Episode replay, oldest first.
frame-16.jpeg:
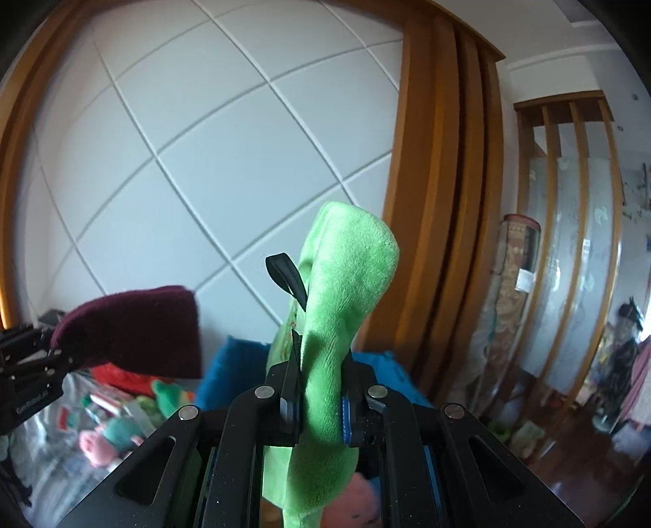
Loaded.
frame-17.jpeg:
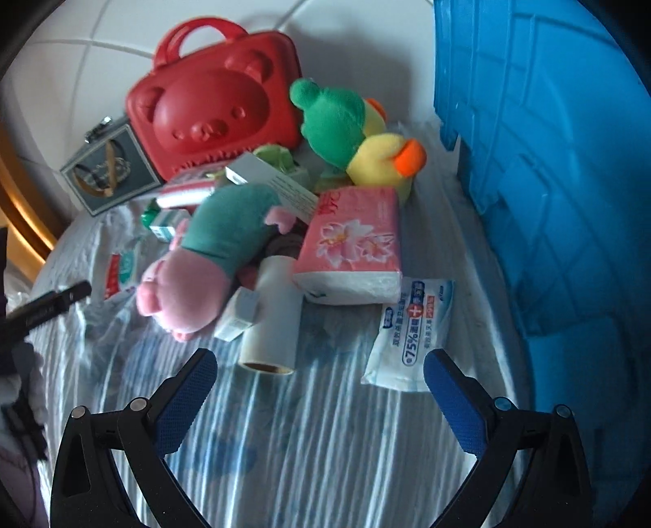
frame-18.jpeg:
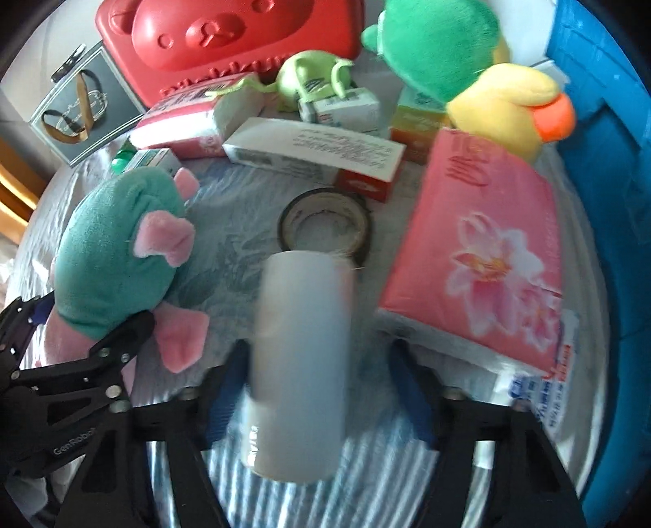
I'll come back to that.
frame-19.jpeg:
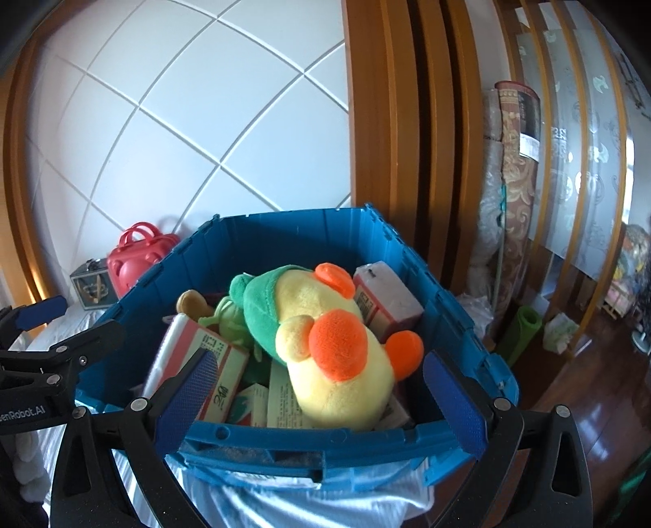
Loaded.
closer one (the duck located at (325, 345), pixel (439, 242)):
duck located at (325, 345)
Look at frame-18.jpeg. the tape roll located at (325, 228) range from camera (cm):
15.3
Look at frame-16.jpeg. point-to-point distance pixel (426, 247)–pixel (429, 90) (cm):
55.2
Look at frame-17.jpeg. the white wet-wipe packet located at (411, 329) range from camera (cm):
19.5
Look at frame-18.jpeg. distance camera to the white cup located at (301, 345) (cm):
9.4
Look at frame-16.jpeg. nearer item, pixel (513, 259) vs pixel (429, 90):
pixel (429, 90)
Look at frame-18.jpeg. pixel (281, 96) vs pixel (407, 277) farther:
pixel (281, 96)
